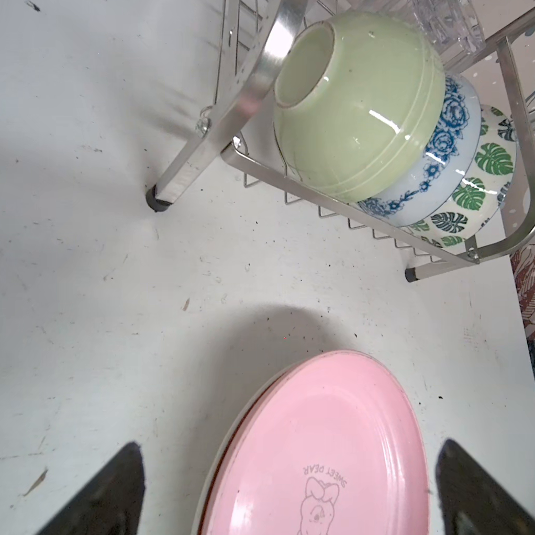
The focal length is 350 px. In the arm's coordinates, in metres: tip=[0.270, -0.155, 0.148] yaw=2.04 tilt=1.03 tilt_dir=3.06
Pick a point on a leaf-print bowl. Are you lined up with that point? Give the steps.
Leaf-print bowl: pixel (474, 202)
Spot straight below the gripper: (115, 427)
Gap right in the image ~ 0.196 m
Gap up in the image ~ 0.144 m
Image right, in the arm's axes = (cos(yaw), sin(yaw)) = (cos(2.04), sin(2.04)) = (-0.452, 0.892)
Image up, in the arm's axes = (-sin(yaw), cos(yaw)) = (-0.892, -0.452)
Move = gap right * image right + gap up * image up = 0.196 * (-0.452, 0.892) + 0.144 * (-0.892, -0.452) = (-0.217, 0.110) m
New position = tip + move = (0.270, -0.155) + (-0.217, 0.110) = (0.053, -0.045) m
Length of the move = sqrt((-0.217)**2 + 0.110**2) = 0.243 m
Lined up (within 0.02 m)? 0.243 >= 0.02, so no
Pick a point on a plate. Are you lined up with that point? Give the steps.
Plate: pixel (320, 499)
Spot straight below the gripper: (115, 427)
Gap right in the image ~ 0.133 m
Gap up in the image ~ -0.047 m
Image right, in the arm's axes = (cos(yaw), sin(yaw)) = (cos(2.04), sin(2.04)) = (-0.452, 0.892)
Image up, in the arm's axes = (-sin(yaw), cos(yaw)) = (-0.892, -0.452)
Move = gap right * image right + gap up * image up = 0.133 * (-0.452, 0.892) + (-0.047) * (-0.892, -0.452) = (-0.018, 0.140) m
New position = tip + move = (0.270, -0.155) + (-0.018, 0.140) = (0.252, -0.015) m
Length of the move = sqrt((-0.018)**2 + 0.140**2) = 0.141 m
Lined up (within 0.02 m)? 0.141 >= 0.02, so no
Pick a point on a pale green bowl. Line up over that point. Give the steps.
Pale green bowl: pixel (358, 90)
Spot straight below the gripper: (115, 427)
Gap right in the image ~ 0.059 m
Gap up in the image ~ 0.159 m
Image right, in the arm's axes = (cos(yaw), sin(yaw)) = (cos(2.04), sin(2.04)) = (-0.452, 0.892)
Image up, in the arm's axes = (-sin(yaw), cos(yaw)) = (-0.892, -0.452)
Move = gap right * image right + gap up * image up = 0.059 * (-0.452, 0.892) + 0.159 * (-0.892, -0.452) = (-0.168, -0.019) m
New position = tip + move = (0.270, -0.155) + (-0.168, -0.019) = (0.102, -0.174) m
Length of the move = sqrt((-0.168)**2 + (-0.019)**2) = 0.169 m
Lined up already (within 0.02 m)? 0.169 >= 0.02, so no
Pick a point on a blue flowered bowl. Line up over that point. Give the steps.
Blue flowered bowl: pixel (407, 202)
Spot straight below the gripper: (115, 427)
Gap right in the image ~ 0.139 m
Gap up in the image ~ 0.133 m
Image right, in the arm's axes = (cos(yaw), sin(yaw)) = (cos(2.04), sin(2.04)) = (-0.452, 0.892)
Image up, in the arm's axes = (-sin(yaw), cos(yaw)) = (-0.892, -0.452)
Move = gap right * image right + gap up * image up = 0.139 * (-0.452, 0.892) + 0.133 * (-0.892, -0.452) = (-0.181, 0.064) m
New position = tip + move = (0.270, -0.155) + (-0.181, 0.064) = (0.089, -0.091) m
Length of the move = sqrt((-0.181)**2 + 0.064**2) = 0.192 m
Lined up already (within 0.02 m)? 0.192 >= 0.02, so no
